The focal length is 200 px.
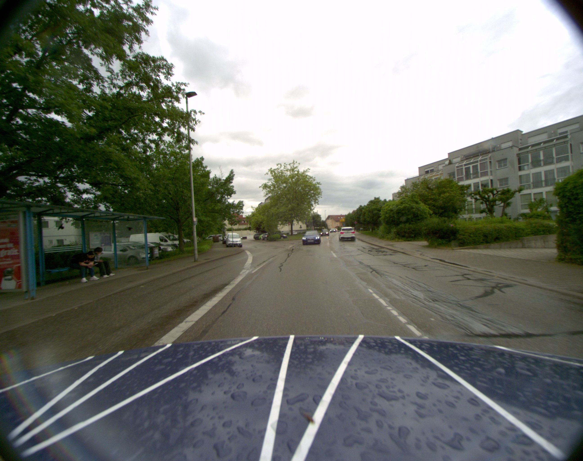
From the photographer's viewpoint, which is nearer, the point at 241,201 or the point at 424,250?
the point at 424,250

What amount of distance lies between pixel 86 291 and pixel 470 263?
43.7 ft

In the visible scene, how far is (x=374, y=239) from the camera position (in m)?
23.4

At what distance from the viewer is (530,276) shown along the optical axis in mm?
5899

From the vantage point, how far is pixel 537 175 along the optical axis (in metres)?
27.5

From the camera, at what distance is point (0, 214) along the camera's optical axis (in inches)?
204

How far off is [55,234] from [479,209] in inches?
1747

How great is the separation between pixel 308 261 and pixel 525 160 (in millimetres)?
38154

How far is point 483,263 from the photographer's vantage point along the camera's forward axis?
7.87 m

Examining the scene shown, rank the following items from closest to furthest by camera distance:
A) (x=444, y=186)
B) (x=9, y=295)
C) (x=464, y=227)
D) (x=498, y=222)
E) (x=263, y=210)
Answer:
1. (x=9, y=295)
2. (x=464, y=227)
3. (x=498, y=222)
4. (x=444, y=186)
5. (x=263, y=210)

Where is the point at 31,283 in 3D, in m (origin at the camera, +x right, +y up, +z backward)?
(-6.54, -1.26, -5.13)

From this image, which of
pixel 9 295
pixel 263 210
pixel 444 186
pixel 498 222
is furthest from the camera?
pixel 263 210

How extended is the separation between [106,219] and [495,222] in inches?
807

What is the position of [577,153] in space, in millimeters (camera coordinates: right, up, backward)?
(34855, 9697, -25004)

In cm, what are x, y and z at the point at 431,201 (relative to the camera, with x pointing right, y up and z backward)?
(1714, 389, -2531)

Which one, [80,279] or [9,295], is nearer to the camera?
[9,295]

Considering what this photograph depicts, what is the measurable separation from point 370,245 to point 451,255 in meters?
7.85

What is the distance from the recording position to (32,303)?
518 cm

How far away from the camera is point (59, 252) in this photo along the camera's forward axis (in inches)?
323

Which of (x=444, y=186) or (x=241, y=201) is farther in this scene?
(x=444, y=186)

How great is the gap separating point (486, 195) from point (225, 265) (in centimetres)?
3385

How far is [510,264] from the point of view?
727 centimetres

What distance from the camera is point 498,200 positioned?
24826 millimetres
